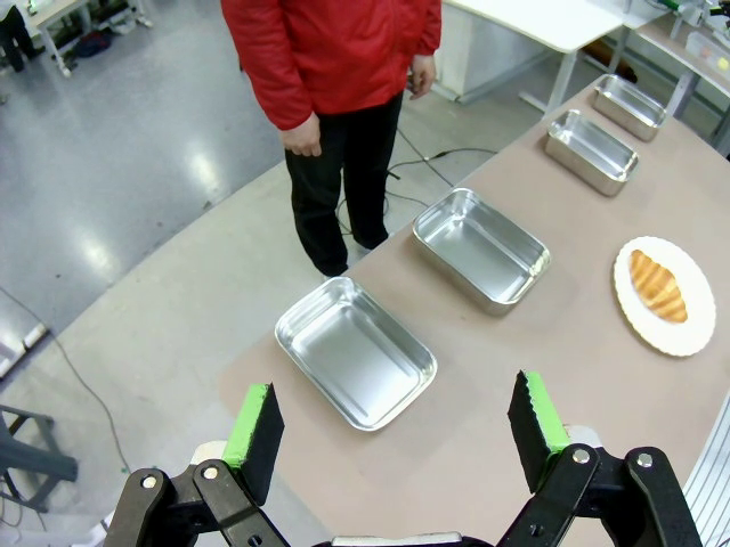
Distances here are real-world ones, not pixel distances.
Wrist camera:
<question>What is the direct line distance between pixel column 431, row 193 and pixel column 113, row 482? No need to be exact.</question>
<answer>~71 in</answer>
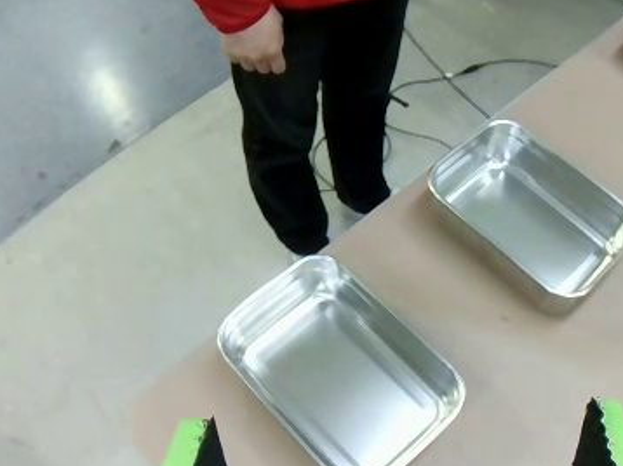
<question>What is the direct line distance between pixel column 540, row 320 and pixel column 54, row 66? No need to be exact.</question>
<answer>~82 in</answer>
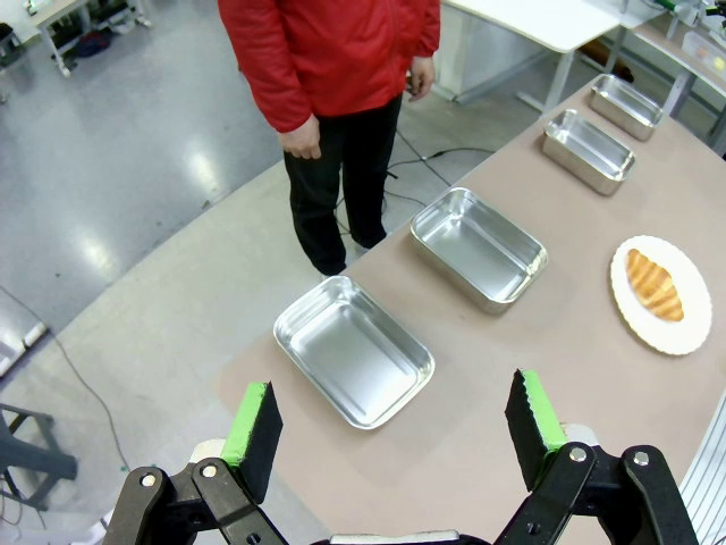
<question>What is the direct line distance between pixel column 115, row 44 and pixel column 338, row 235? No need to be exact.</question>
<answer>~133 in</answer>
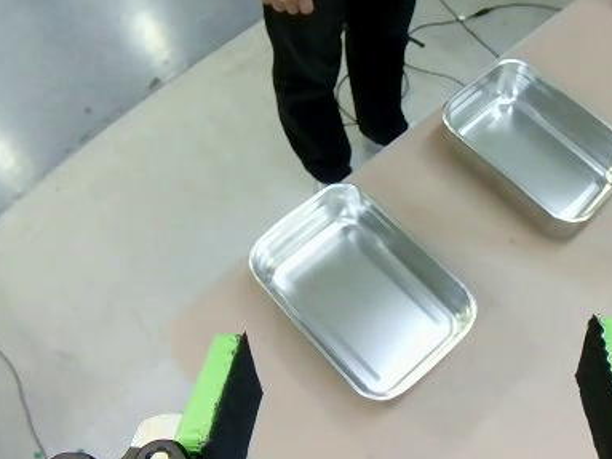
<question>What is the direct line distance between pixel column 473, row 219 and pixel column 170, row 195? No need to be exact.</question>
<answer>~50 in</answer>
